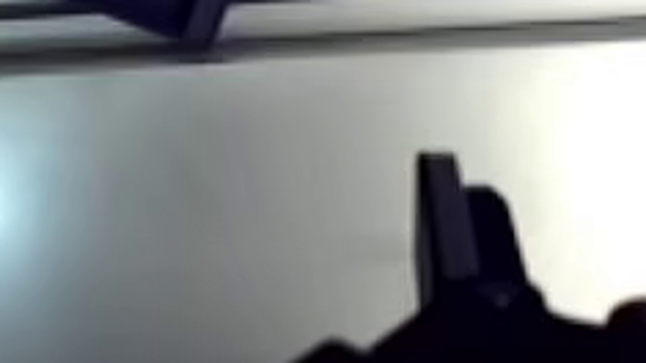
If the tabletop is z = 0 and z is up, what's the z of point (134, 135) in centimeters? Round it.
0
